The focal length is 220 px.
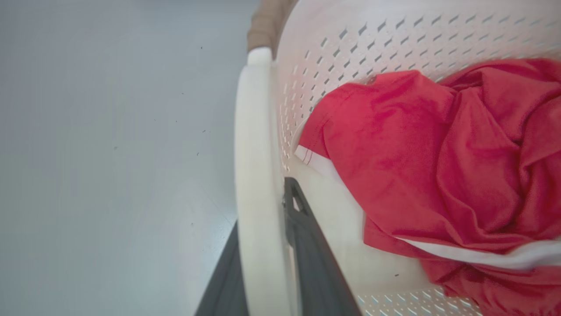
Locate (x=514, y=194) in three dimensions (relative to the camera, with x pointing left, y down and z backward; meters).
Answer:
(-0.174, 0.032, -0.150)

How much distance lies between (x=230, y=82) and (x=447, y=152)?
21.3cm

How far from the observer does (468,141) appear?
0.17 m

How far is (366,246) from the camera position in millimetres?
204

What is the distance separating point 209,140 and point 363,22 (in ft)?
0.55

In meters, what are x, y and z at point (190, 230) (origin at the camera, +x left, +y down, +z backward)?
(0.088, 0.080, -0.214)

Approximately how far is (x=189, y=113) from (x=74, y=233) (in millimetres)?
170

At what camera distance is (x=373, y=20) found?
13.2 centimetres

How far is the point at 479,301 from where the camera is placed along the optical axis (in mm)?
151

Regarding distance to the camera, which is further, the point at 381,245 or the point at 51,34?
the point at 51,34

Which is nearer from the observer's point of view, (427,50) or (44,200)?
(427,50)

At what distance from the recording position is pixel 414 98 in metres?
0.19

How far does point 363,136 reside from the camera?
19.6 centimetres

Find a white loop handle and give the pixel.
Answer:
(256, 131)

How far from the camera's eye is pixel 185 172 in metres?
0.22

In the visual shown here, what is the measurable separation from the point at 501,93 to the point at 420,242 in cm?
13.4

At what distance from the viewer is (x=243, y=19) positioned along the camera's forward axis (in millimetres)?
234
